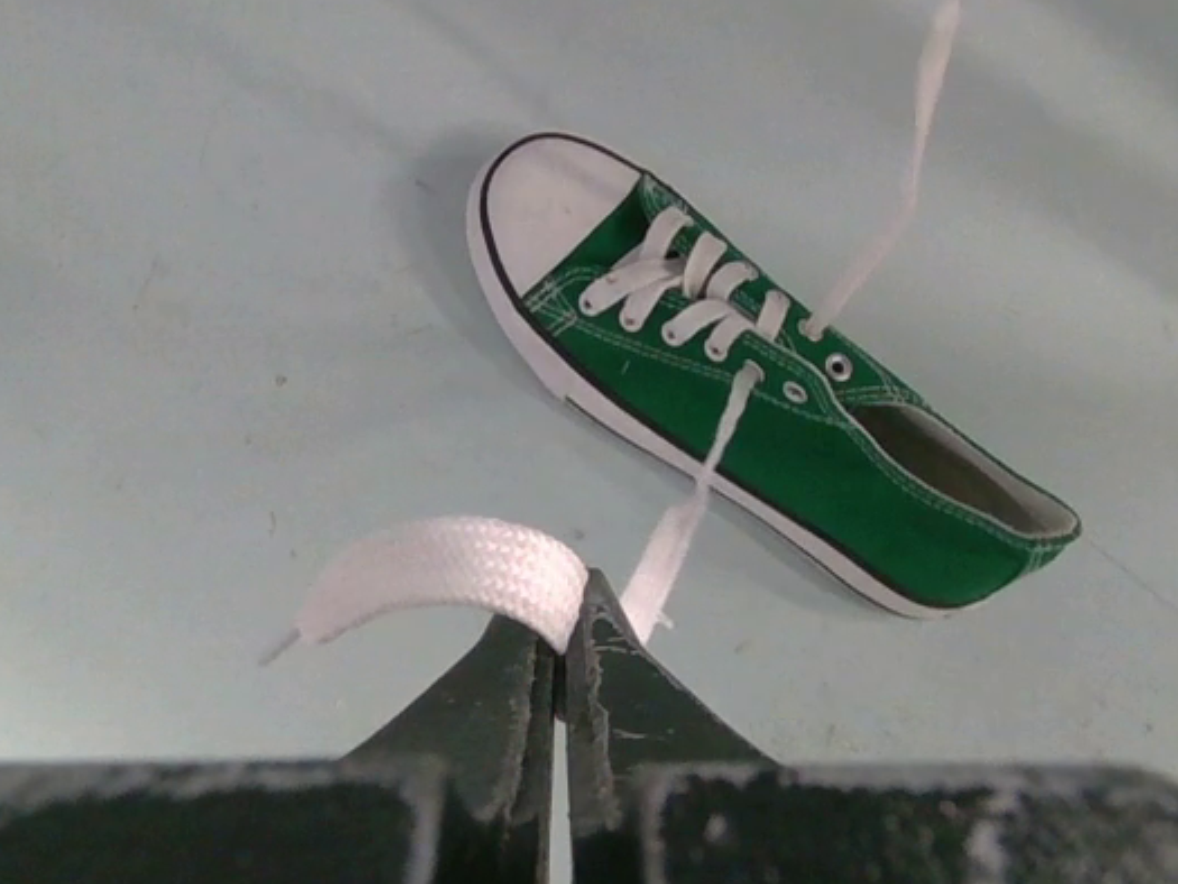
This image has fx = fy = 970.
pos of the sneaker relative to cam, x right, y down, z forward, in m (0.023, -0.058, 0.356)
